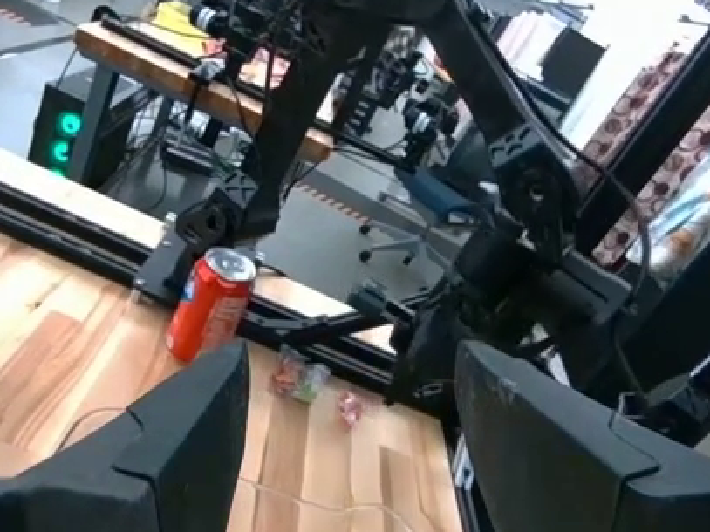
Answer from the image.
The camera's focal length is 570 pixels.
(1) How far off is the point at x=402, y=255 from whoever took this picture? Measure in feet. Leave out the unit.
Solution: 11.9
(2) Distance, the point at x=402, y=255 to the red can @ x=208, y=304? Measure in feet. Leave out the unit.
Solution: 10.1
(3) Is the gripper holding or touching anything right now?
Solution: No, its jaws are open and it doesn't appear to be holding anything.
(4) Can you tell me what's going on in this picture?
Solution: A robot's open gripper hovers over a wooden tabletop with a red can and a few small wrapped items on it, with another black robot arm and a cluttered workspace behind.
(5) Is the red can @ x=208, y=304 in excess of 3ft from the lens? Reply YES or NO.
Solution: NO
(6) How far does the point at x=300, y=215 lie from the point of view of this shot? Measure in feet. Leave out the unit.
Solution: 11.3
